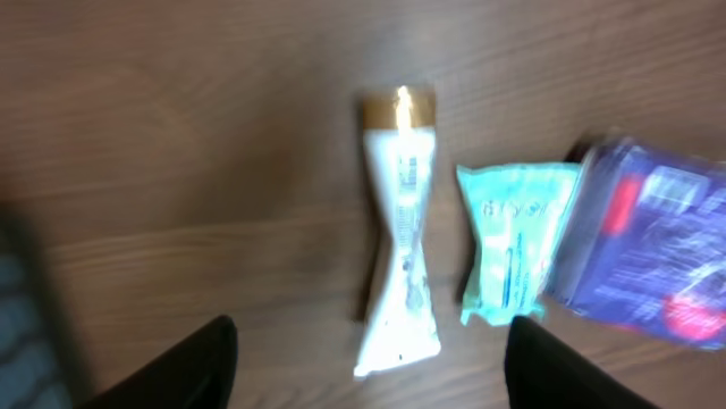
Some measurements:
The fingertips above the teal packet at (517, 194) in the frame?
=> no
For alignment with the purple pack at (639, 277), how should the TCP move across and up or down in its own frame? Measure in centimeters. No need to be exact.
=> right by 18 centimeters; down by 8 centimeters
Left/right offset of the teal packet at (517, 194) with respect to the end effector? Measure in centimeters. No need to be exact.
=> right by 11 centimeters
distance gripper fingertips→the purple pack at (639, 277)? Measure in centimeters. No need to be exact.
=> 24 centimeters
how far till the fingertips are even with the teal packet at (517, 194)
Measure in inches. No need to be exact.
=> 7 inches
